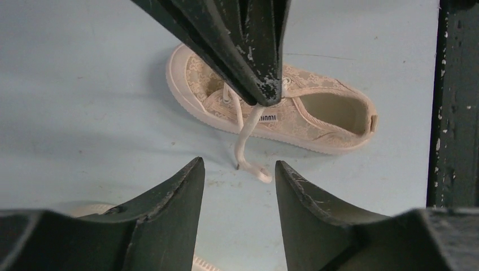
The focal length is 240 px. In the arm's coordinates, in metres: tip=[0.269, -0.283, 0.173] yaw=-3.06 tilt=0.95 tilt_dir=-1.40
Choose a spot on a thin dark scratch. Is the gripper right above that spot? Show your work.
Thin dark scratch: pixel (288, 53)
Going straight down, the gripper lands at: (254, 157)
Gap right in the image ≈ 0.044 m
Gap up in the image ≈ 0.134 m
Image right, in the arm's axes = (cos(yaw), sin(yaw)) = (cos(-3.06), sin(-3.06)) = (-0.997, -0.082)
Image up, in the arm's axes = (-sin(yaw), cos(yaw)) = (0.082, -0.997)
Move = gap right * image right + gap up * image up = 0.044 * (-0.997, -0.082) + 0.134 * (0.082, -0.997) = (-0.033, -0.137) m
New position = tip + move = (0.269, -0.283) + (-0.033, -0.137) = (0.236, -0.420) m
Distance to move = sqrt((-0.033)^2 + (-0.137)^2) = 0.141 m
Lined up (within 0.02 m)? 0.141 >= 0.02, so no
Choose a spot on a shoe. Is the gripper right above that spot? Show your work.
Shoe: pixel (321, 119)
Going straight down, the gripper lands at: (254, 157)
Gap right in the image ≈ 0.073 m
Gap up in the image ≈ 0.040 m
Image right, in the arm's axes = (cos(yaw), sin(yaw)) = (cos(-3.06), sin(-3.06)) = (-0.997, -0.082)
Image up, in the arm's axes = (-sin(yaw), cos(yaw)) = (0.082, -0.997)
Move = gap right * image right + gap up * image up = 0.073 * (-0.997, -0.082) + 0.040 * (0.082, -0.997) = (-0.070, -0.046) m
New position = tip + move = (0.269, -0.283) + (-0.070, -0.046) = (0.199, -0.329) m
Distance to move = sqrt((-0.070)^2 + (-0.046)^2) = 0.084 m
Lined up (within 0.02 m)? 0.084 >= 0.02, so no
